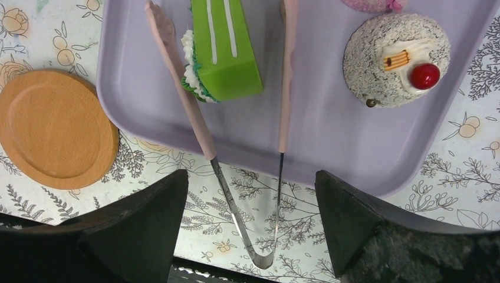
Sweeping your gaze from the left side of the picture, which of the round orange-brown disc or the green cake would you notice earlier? the round orange-brown disc
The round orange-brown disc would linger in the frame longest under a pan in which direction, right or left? left
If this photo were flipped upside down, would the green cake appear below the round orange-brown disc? yes
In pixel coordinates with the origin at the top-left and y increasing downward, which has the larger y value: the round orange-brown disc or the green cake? the round orange-brown disc
